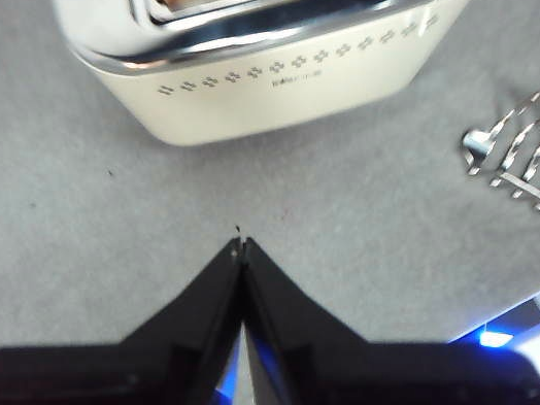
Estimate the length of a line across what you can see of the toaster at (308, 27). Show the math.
Real span ≈ 22.7 cm
Opposite edges: (62, 27), (448, 27)
Apparent span = 448 − 62 = 386 px
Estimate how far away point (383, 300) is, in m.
0.376
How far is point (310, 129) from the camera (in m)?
0.412
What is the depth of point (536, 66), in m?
0.411
